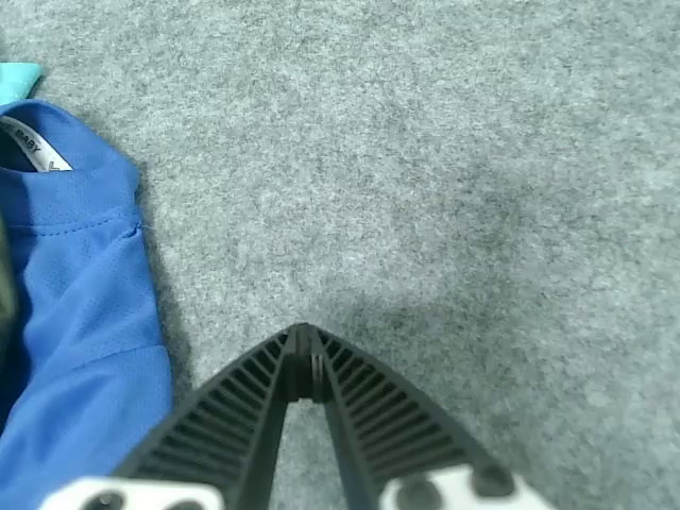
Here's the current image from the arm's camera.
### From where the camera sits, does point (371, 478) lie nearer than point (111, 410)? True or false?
true

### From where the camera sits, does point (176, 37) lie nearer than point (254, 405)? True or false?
false

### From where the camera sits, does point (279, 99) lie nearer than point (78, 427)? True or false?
false

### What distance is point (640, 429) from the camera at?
0.143 m

